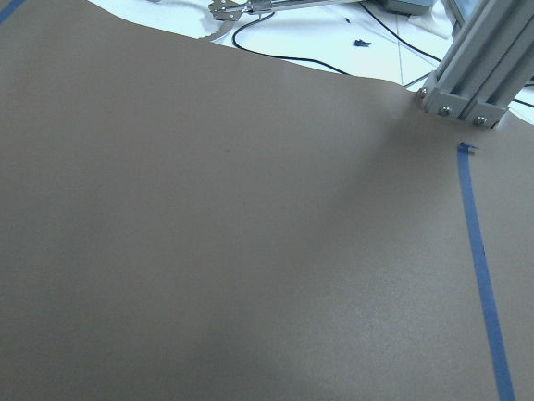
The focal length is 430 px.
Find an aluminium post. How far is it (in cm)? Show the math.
Location: (488, 66)
Opposite edges: (459, 29), (529, 80)
Size in pixels = sqrt((529 - 459)^2 + (80 - 29)^2) = 87 px
Real size: about 6.9 cm
Distance from the camera = focal length * real size / size in pixels = 430 * 6.9 / 87 = 34.1 cm
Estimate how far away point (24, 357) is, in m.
0.208
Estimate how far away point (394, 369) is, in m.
0.237
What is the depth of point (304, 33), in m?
0.627
